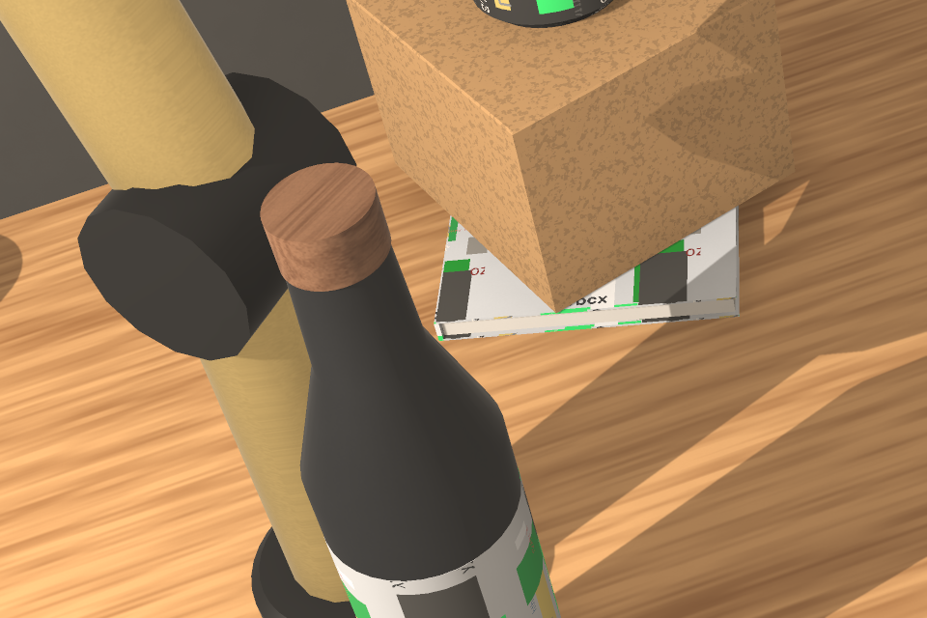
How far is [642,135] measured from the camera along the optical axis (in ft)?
2.395

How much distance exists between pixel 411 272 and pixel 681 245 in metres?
0.117

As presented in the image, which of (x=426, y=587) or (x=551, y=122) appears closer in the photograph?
(x=426, y=587)

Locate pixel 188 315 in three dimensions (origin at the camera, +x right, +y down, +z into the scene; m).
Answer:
(-0.078, 0.002, 0.541)

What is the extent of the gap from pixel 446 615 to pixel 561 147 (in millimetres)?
223

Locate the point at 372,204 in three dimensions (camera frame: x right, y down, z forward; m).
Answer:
(-0.023, -0.026, 0.477)

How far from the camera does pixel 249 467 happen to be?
612 millimetres

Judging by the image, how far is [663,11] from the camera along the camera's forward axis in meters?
0.729

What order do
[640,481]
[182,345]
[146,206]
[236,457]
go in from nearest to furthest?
[146,206]
[182,345]
[640,481]
[236,457]

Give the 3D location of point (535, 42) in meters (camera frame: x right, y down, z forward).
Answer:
(0.027, -0.102, 0.732)

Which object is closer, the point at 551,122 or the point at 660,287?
the point at 551,122

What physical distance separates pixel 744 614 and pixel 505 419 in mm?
134

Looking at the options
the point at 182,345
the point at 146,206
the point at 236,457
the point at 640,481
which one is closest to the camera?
the point at 146,206

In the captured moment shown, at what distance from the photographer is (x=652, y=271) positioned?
76.3 cm

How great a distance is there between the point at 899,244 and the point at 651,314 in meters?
0.103

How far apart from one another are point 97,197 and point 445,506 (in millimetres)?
421

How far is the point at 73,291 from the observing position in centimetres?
84.8

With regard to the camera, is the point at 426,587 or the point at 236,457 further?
the point at 236,457

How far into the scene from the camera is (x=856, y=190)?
78.8 centimetres

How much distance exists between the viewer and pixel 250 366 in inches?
22.29

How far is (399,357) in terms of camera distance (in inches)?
19.83

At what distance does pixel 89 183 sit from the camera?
1042mm

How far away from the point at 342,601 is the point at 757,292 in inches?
8.70
